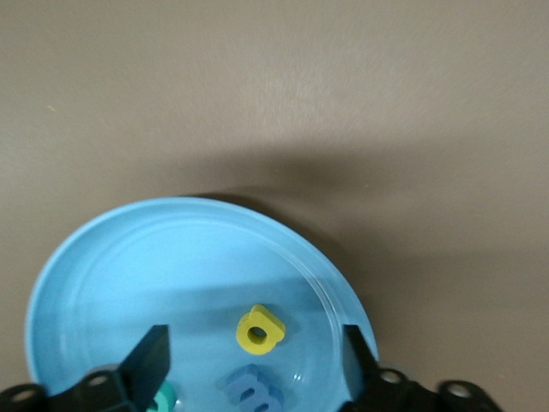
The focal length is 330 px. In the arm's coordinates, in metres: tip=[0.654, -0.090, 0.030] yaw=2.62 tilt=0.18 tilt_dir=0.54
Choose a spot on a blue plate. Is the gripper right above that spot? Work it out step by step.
Blue plate: at (187, 263)
Where the gripper would land: (262, 308)
Offset right in the picture: about -0.044 m
Offset up in the picture: about 0.024 m
Picture right, in the arm's axes = (cos(yaw), sin(yaw)) = (cos(2.62), sin(2.62)) = (-0.867, 0.498)
Picture up, in the arm's axes = (-sin(yaw), cos(yaw)) = (-0.498, -0.867)
Move = offset right * picture right + offset up * picture up = -0.044 * (-0.867, 0.498) + 0.024 * (-0.498, -0.867) = (0.026, -0.043) m
New position = tip + move = (0.654, -0.090) + (0.026, -0.043) = (0.680, -0.133) m
Distance to move = sqrt(0.026^2 + (-0.043)^2) = 0.050 m
Lined up (within 0.02 m)? 0.050 >= 0.02, so no
